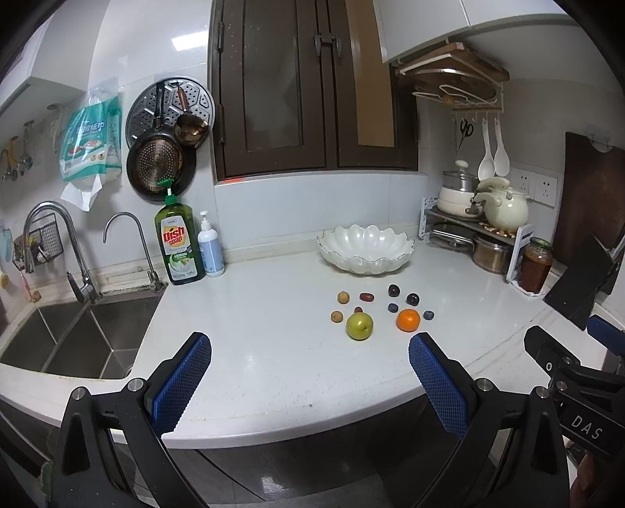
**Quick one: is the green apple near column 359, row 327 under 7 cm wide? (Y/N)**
Y

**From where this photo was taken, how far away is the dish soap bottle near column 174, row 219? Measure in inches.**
22 in

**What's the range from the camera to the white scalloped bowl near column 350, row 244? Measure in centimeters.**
78 cm

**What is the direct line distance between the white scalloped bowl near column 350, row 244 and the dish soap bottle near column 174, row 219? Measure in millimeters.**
540 mm

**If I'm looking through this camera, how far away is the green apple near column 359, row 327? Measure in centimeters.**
39 cm

